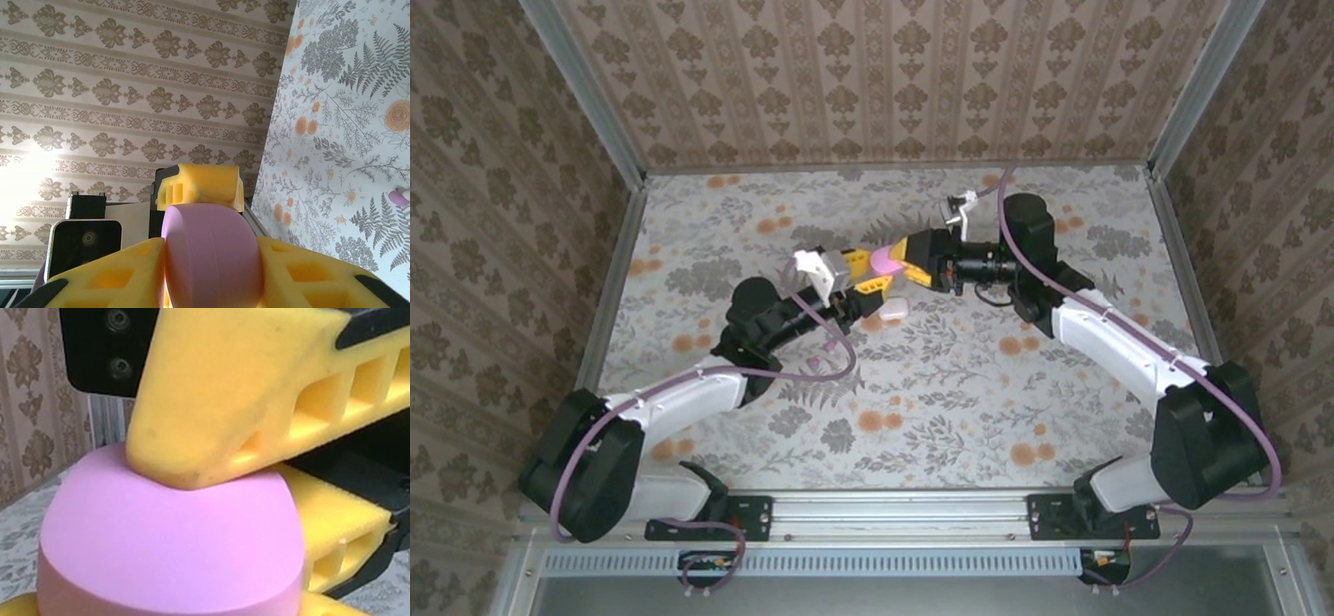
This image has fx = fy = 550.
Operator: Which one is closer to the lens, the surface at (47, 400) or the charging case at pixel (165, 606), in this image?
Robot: I'd say the charging case at pixel (165, 606).
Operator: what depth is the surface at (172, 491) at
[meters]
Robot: Roughly 0.087 m.
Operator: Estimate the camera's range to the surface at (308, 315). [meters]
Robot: Approximately 0.085 m.
